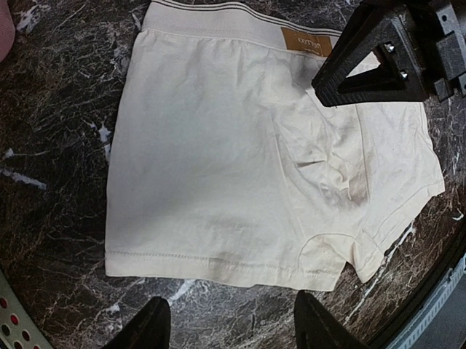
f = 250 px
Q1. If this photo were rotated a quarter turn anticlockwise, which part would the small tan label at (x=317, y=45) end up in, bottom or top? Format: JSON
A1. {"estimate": "top"}

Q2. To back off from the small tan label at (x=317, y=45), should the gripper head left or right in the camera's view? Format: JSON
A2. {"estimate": "left"}

